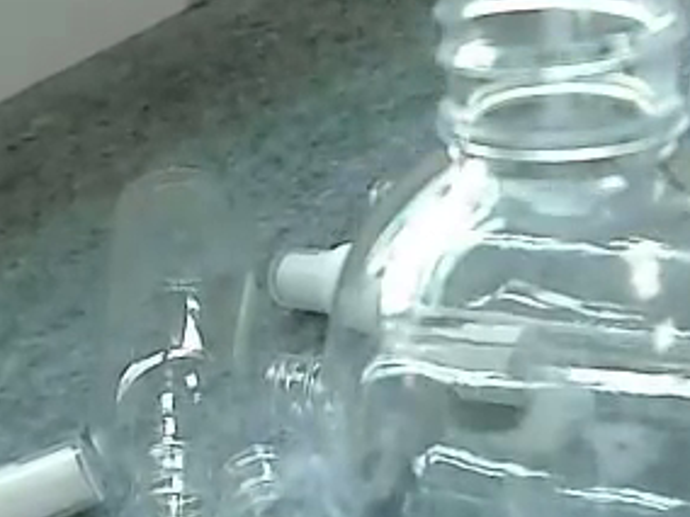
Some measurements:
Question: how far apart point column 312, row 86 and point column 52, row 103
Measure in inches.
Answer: About 4.3 in, straight-line.

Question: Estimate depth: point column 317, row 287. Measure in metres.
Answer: 0.300 m.

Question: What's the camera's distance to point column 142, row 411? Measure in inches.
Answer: Roughly 11.8 in.

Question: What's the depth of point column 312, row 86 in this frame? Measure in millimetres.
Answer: Approximately 411 mm.

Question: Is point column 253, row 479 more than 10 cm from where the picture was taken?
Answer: yes

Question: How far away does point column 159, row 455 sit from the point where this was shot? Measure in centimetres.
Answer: Maybe 28.6 cm.

